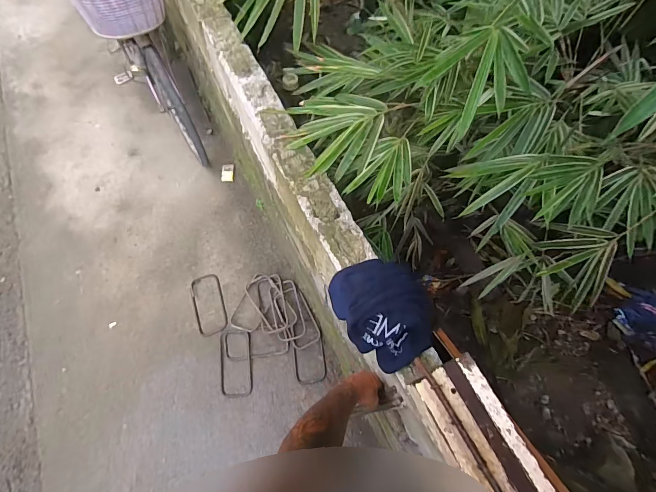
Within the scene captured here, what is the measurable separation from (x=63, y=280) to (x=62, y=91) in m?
1.18

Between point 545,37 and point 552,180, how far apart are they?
1.247 feet

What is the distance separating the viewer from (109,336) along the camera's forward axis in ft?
4.83

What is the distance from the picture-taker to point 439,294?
6.476 ft

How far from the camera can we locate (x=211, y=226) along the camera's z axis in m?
1.71

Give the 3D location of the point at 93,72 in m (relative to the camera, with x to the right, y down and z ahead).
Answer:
(-1.357, -1.001, 2.061)

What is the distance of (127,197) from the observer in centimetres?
176.3

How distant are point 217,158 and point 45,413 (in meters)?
1.30

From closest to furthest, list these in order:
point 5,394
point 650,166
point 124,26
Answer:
1. point 650,166
2. point 124,26
3. point 5,394

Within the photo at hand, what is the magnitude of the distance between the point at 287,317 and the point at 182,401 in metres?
0.51

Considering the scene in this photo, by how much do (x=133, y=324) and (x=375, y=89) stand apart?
1327 millimetres

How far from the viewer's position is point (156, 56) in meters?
1.36

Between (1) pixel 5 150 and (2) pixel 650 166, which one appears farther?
(1) pixel 5 150

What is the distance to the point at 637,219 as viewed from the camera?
72.2 cm

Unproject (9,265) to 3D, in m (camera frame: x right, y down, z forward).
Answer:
(-1.479, 0.091, 1.655)

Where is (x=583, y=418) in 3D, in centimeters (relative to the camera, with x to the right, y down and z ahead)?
(107.1, 72.4, 149.5)

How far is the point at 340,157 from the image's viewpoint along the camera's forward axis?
856mm

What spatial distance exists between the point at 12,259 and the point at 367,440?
178.1 cm

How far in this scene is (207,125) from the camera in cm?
193.2

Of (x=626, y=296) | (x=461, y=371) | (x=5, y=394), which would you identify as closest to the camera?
(x=461, y=371)

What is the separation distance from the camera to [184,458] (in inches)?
51.51

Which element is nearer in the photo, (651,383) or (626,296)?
(651,383)
